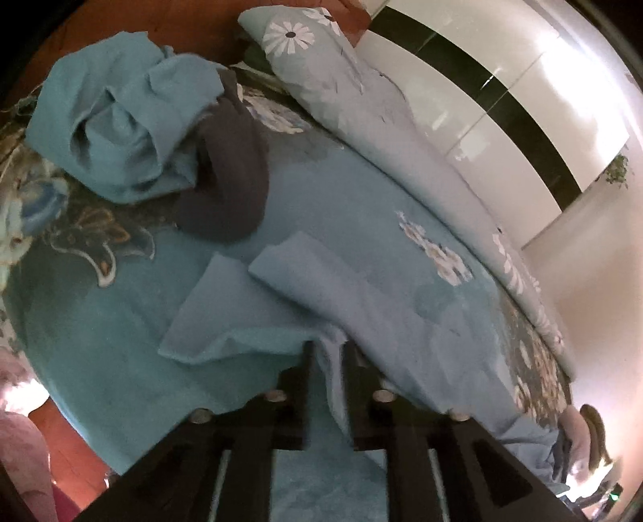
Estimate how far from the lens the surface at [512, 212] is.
145.4cm from the camera.

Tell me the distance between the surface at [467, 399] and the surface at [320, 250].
I get 25.0cm.

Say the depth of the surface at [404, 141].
The surface at [404, 141] sits about 63.6cm away.

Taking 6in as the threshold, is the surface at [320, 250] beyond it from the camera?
Yes

